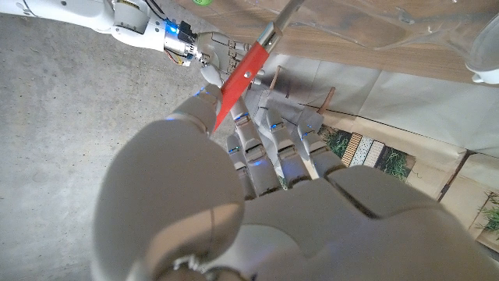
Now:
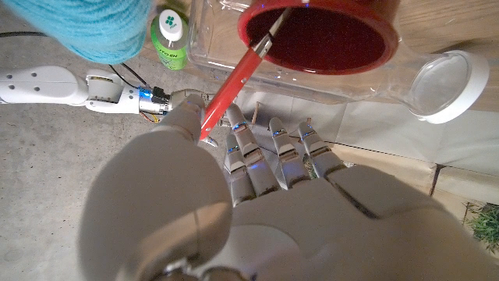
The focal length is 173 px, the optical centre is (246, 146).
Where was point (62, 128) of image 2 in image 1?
[82, 63]
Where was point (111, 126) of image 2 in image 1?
[129, 69]
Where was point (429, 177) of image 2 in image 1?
[454, 162]
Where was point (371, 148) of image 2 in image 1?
[397, 125]
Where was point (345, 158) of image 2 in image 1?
[366, 133]
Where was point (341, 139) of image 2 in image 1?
[365, 112]
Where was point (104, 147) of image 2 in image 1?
[122, 90]
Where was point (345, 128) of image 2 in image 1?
[372, 101]
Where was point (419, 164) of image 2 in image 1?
[446, 147]
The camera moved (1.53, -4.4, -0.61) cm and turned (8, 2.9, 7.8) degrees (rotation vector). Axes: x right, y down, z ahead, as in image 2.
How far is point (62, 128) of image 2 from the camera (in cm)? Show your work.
Match in image 1: (82, 63)
Lens distortion: small, but non-square pixels can throw off triangulation
Depth ≈ 62.9 cm
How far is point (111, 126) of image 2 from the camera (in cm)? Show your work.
Match in image 1: (129, 69)
Lens distortion: small, but non-square pixels can throw off triangulation
Depth ≈ 72.0 cm
